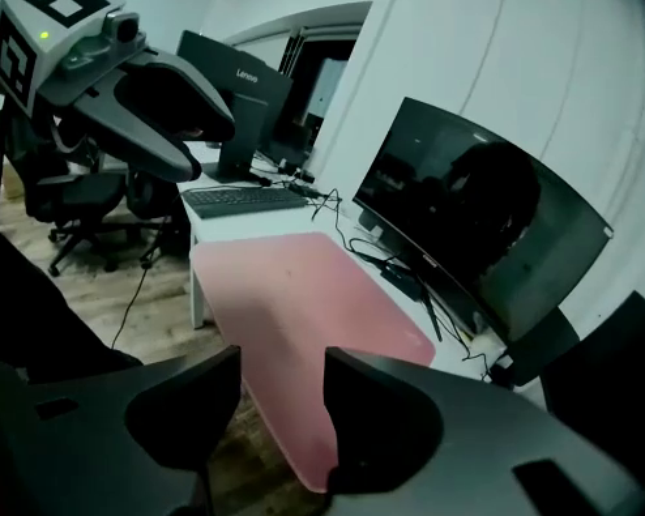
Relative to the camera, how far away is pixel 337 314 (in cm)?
37.8

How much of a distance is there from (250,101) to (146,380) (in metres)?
0.750

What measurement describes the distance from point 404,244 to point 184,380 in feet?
2.275

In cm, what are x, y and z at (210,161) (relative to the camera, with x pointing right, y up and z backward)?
(-46.4, 41.6, -69.5)

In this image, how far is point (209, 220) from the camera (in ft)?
1.378

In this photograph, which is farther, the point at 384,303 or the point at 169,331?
the point at 169,331

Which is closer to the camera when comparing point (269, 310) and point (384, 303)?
point (269, 310)

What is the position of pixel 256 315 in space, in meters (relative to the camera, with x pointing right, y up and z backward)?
(-0.103, -0.093, -0.296)

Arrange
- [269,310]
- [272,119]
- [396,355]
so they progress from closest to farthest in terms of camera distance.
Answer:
[269,310]
[396,355]
[272,119]

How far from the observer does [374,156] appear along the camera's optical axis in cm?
78.7

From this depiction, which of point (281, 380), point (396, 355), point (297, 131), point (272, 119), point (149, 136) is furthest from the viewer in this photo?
point (297, 131)

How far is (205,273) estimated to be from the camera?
0.304m

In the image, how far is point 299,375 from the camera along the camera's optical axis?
0.256 m

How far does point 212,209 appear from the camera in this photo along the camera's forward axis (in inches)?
16.73

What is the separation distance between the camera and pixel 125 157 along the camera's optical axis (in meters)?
0.074

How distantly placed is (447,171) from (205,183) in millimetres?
715

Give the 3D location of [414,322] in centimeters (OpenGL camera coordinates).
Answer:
(23.2, -15.9, -47.5)

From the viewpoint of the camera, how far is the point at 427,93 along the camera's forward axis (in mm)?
580

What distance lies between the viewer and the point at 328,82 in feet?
3.360

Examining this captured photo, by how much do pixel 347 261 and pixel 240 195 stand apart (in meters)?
0.367

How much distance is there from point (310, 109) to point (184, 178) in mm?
1434

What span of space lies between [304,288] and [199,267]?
206mm

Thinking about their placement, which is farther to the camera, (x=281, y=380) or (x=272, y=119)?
(x=272, y=119)
